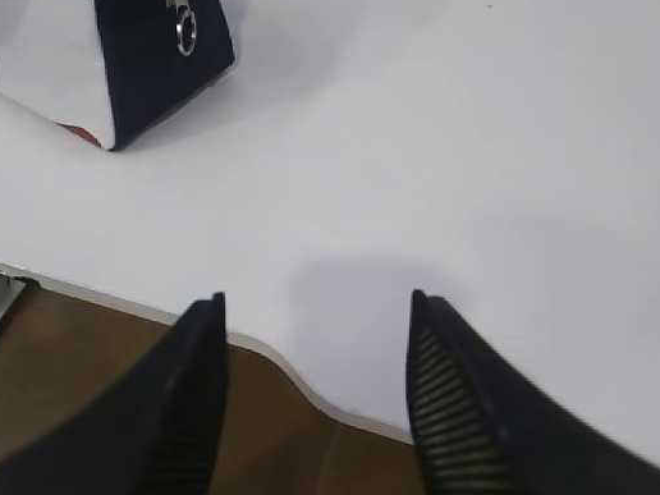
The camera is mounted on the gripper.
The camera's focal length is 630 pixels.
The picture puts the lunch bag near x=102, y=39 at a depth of 37 cm.
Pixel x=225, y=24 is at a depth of 46 cm.
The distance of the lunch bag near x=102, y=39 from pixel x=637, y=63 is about 43 cm.
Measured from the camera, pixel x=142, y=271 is 38 cm away.
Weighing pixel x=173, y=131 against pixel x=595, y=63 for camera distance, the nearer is pixel x=173, y=131.
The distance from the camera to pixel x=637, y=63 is 53 cm.
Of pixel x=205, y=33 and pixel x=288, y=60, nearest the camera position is pixel x=205, y=33.
